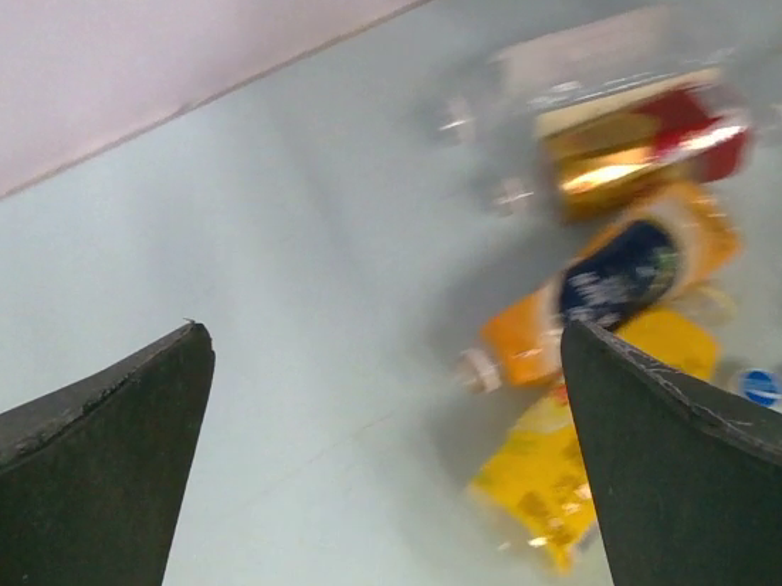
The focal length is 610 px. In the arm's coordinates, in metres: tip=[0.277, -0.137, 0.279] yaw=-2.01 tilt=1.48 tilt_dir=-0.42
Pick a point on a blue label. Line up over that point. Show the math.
Blue label: at (622, 280)
Spot straight below the gripper: (464, 535)
Gap right in the picture ~ 0.113 m
Gap up in the picture ~ 0.136 m
Picture right, in the arm's axes = (cos(yaw), sin(yaw)) = (cos(-2.01), sin(-2.01)) = (-0.425, -0.905)
Picture up, in the arm's axes = (-sin(yaw), cos(yaw)) = (0.905, -0.425)
Move = gap right * picture right + gap up * picture up = 0.113 * (-0.425, -0.905) + 0.136 * (0.905, -0.425) = (0.075, -0.160) m
Target = tip + move = (0.277, -0.137) + (0.075, -0.160) = (0.352, -0.297) m
Distance to move = sqrt(0.075**2 + (-0.160)**2) = 0.177 m
Already lined up (within 0.02 m)? 0.177 >= 0.02, so no
